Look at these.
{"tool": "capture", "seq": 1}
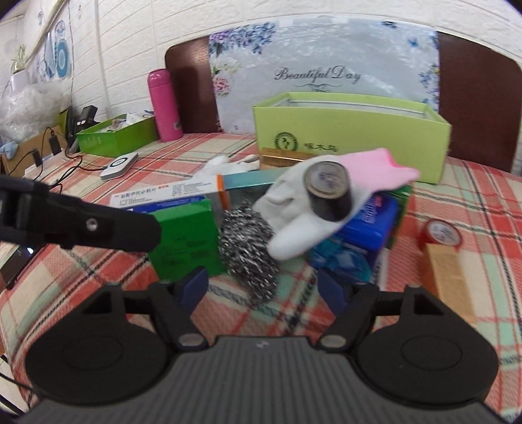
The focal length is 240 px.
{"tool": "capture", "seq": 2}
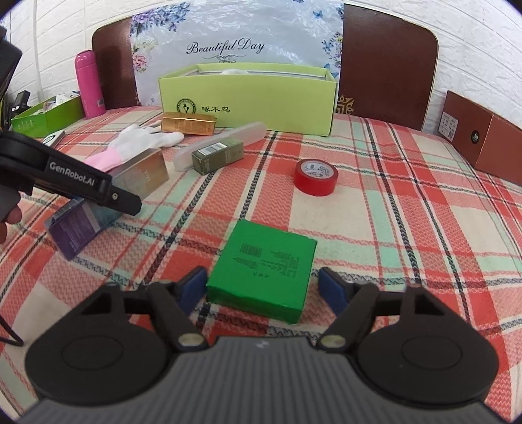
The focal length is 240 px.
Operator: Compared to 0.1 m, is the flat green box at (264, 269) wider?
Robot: No.
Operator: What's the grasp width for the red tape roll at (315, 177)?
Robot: Around 0.044 m.
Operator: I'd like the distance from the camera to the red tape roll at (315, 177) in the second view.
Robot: Around 0.238 m.
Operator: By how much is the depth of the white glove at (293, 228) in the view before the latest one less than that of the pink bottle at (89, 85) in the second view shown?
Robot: 0.291 m.
